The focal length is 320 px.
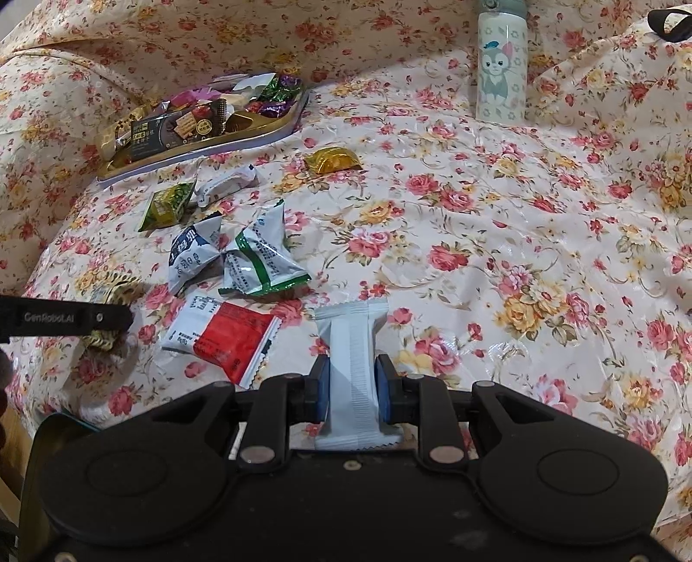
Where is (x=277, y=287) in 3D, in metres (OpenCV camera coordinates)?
(-0.048, 0.002, 0.198)

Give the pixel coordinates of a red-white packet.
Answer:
(220, 337)

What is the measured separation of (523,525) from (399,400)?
0.059 m

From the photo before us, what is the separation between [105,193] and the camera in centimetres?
33.7

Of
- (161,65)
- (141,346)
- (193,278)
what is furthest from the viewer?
(161,65)

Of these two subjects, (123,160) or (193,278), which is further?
(123,160)

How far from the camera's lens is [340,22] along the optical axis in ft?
1.103

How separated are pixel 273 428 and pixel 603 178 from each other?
0.369 m

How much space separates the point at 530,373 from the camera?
0.160 metres

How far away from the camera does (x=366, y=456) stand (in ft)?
0.186

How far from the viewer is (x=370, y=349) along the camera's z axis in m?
0.139

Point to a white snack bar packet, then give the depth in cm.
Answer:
(352, 346), 14.1 cm

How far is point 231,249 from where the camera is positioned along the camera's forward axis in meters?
0.193

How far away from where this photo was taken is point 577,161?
27.9 cm

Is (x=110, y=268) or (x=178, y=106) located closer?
(x=110, y=268)

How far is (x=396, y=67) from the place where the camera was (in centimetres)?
39.6

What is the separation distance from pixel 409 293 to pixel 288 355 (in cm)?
8.3

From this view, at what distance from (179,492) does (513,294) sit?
204 mm

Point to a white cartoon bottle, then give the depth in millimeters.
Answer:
[501, 65], 290 millimeters

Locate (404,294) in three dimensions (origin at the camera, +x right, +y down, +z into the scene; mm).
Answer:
(31, 7, 202)
